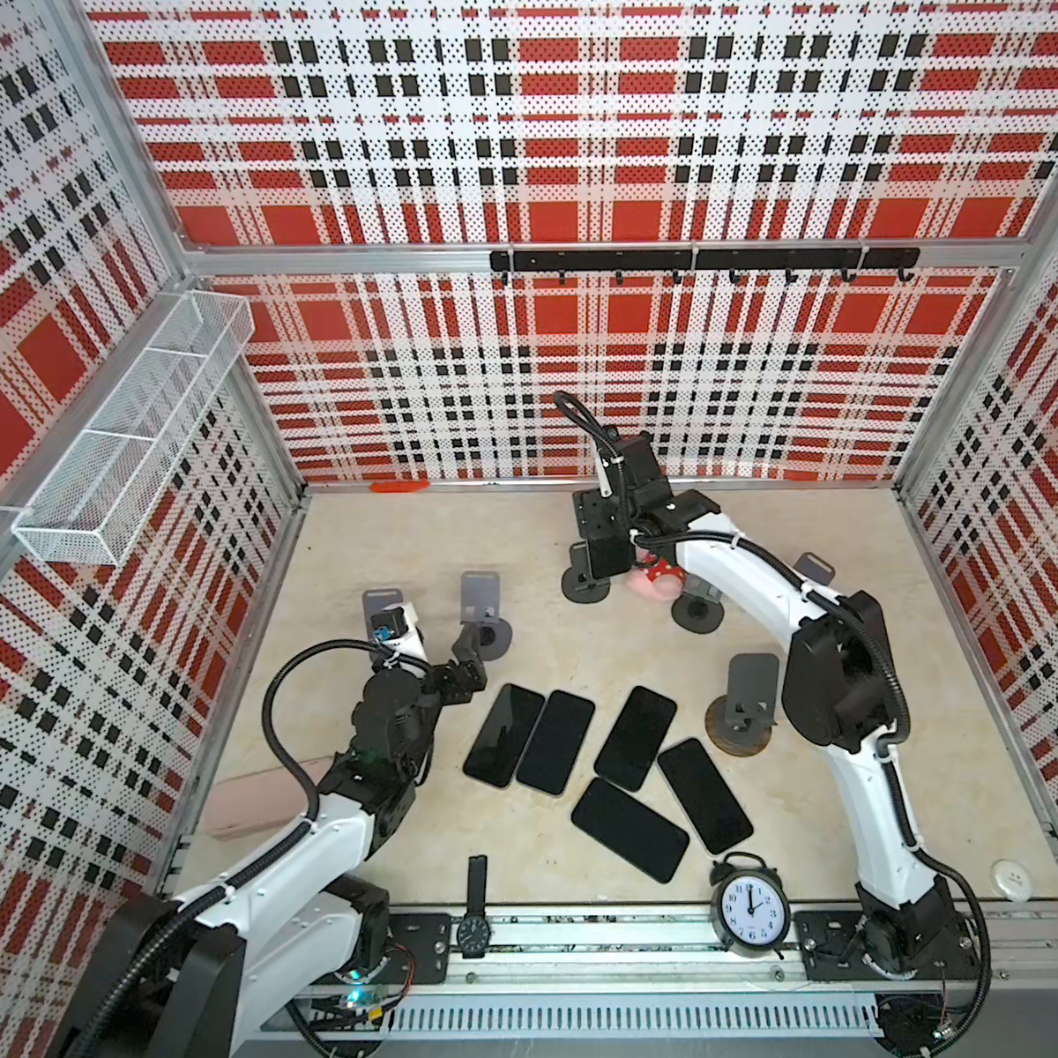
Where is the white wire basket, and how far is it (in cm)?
(90, 505), 69.5 cm
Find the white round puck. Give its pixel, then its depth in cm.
(1008, 875), 79.3 cm
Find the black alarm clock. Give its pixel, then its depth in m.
(748, 905), 0.756 m
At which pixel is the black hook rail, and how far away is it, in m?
(560, 262), 0.894 m
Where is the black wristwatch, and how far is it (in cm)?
(474, 929), 76.0 cm
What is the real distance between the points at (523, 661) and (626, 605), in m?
0.193
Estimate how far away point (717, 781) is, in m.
0.870
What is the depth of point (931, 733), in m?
0.919
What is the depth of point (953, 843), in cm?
82.7
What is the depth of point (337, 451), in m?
1.225
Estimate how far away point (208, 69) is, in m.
0.753
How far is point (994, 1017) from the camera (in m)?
0.707
